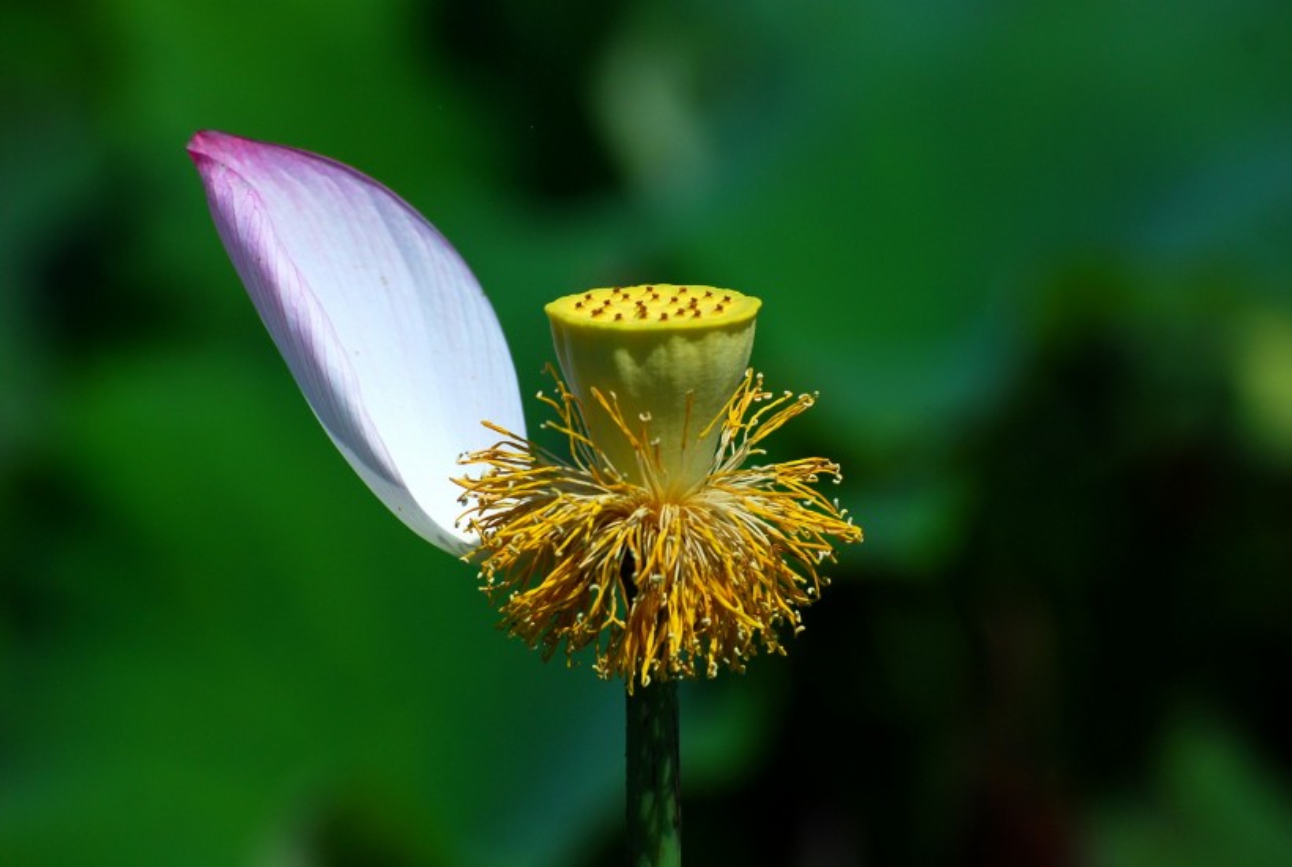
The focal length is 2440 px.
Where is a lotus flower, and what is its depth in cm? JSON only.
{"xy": [620, 416], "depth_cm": 39.9}
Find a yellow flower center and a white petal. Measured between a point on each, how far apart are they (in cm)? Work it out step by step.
Yellow flower center: pixel (656, 494), depth: about 41.0 cm
White petal: pixel (366, 320), depth: about 41.3 cm
Difference in the image plane: about 5.7 cm
Depth difference = 41.3 - 41.0 = 0.3 cm
Total distance = sqrt(difference in the image plane^2 + depth difference^2) = sqrt(5.7^2 + 0.3^2) = 5.7 cm
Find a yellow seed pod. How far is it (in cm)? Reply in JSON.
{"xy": [654, 371], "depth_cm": 39.4}
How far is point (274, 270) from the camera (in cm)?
38.2
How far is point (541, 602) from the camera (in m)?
0.408
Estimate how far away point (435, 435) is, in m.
0.421
